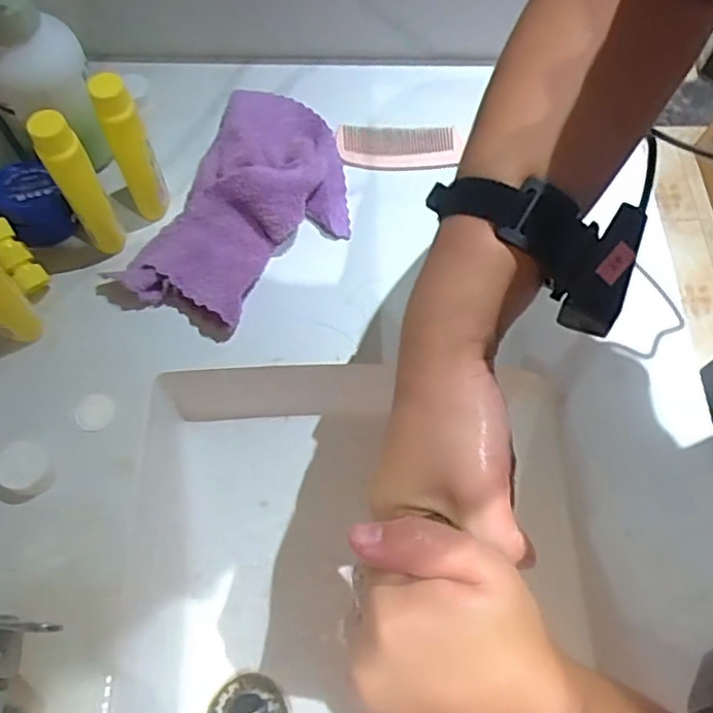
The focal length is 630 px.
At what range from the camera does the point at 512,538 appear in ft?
1.00

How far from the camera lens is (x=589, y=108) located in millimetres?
325

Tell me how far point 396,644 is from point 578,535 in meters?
0.25

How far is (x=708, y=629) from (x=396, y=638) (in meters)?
0.30

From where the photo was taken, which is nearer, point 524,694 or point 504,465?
point 524,694

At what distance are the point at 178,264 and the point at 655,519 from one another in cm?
41.9

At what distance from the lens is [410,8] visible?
24.16 inches

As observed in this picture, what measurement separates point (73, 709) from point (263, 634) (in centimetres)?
17.9

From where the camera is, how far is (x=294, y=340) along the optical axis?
20.61 inches

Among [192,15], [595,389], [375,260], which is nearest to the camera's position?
[595,389]

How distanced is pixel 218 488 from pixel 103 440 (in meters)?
0.12

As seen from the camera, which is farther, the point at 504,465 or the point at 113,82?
the point at 113,82

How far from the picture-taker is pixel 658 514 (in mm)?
468

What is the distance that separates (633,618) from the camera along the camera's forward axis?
442 millimetres

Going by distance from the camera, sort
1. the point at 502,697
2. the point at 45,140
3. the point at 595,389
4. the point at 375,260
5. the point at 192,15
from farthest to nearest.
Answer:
the point at 192,15 > the point at 375,260 > the point at 595,389 > the point at 45,140 > the point at 502,697

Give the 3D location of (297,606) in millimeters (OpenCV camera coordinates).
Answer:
(-53, 222, 563)

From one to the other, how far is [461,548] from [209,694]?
38.2 centimetres

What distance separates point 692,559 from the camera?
457 mm

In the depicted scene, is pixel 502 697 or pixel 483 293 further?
pixel 483 293

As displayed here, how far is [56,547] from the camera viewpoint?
0.45 m

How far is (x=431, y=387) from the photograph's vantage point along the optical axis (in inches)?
13.16

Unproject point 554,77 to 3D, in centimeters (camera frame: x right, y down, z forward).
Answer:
(10.0, -14.0, 31.9)

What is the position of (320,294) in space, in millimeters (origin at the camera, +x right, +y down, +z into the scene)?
(-30, -53, 543)
